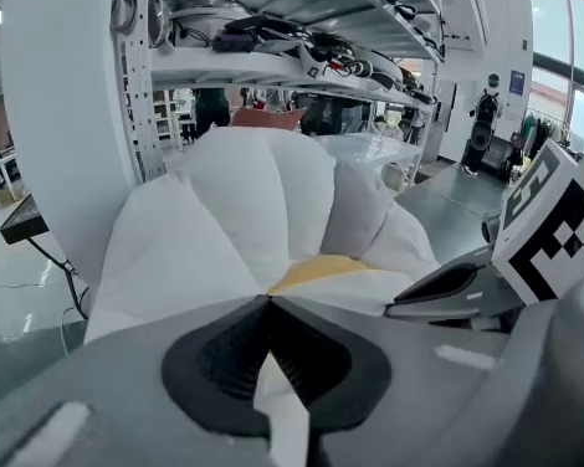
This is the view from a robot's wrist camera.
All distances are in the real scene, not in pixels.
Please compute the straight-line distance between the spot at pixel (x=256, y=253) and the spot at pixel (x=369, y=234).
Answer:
Straight line: 36.3 cm.
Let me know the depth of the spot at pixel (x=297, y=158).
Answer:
It's 47.5 cm away.
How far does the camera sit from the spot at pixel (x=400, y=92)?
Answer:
The depth is 81.0 cm.
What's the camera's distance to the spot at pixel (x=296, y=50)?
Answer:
The camera is 38.2 cm from the spot at pixel (x=296, y=50).
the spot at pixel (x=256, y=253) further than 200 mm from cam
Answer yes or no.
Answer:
yes
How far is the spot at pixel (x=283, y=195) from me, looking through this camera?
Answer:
That's 45.3 cm.
